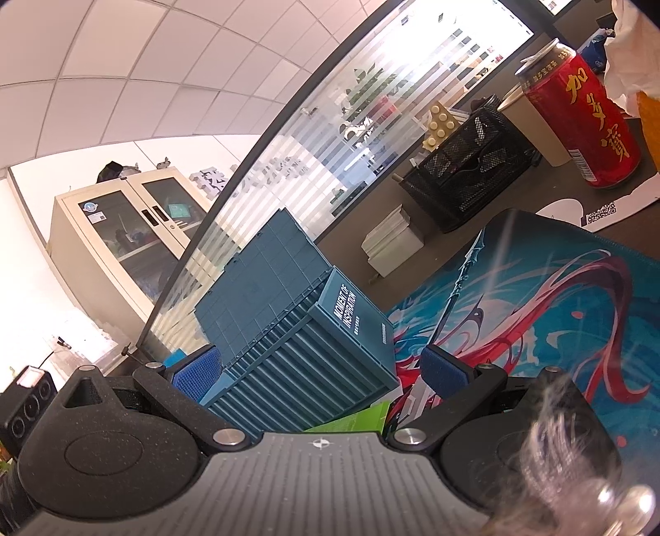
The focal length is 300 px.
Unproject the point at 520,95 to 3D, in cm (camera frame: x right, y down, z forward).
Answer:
(19.7, -17.4, 21.3)

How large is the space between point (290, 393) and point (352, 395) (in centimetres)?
5.1

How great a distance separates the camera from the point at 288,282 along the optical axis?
334 mm

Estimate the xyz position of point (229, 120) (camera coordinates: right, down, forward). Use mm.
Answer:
(-877, -1533, 2717)

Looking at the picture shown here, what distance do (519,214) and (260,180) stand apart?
49.0 cm

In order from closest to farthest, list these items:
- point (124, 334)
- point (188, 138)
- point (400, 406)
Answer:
point (400, 406) → point (124, 334) → point (188, 138)

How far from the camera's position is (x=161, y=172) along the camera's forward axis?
146.9cm

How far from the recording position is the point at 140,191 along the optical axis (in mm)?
1283

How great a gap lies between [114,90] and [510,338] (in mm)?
2286

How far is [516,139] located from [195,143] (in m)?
2.700

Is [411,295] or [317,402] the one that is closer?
[317,402]

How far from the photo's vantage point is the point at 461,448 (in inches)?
2.00

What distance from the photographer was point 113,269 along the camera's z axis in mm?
990

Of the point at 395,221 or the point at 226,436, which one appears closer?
the point at 226,436

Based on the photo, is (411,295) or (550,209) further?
(411,295)

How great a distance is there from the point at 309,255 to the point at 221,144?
2.808m

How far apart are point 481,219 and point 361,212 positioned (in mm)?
237

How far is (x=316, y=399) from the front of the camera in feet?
0.768

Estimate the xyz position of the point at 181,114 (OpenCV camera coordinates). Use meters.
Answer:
(-1.131, -1.335, 2.139)

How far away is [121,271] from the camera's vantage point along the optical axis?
3.325 feet

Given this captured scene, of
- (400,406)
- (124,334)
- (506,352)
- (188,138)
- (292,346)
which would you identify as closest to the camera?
(506,352)

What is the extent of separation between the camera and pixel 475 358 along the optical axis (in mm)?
162

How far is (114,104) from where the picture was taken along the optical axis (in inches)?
59.34
